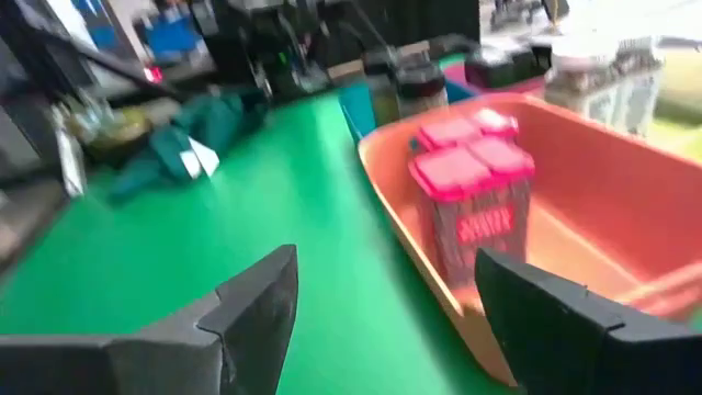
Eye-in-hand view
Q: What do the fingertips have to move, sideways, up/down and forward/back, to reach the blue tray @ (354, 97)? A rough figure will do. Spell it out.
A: One centimetre to the left; two centimetres up; thirty-nine centimetres forward
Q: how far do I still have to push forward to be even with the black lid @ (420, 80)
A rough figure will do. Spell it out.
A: Twenty-three centimetres
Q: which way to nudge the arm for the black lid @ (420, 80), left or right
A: Right
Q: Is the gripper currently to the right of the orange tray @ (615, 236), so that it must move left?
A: No
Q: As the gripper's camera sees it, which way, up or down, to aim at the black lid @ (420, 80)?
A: Up
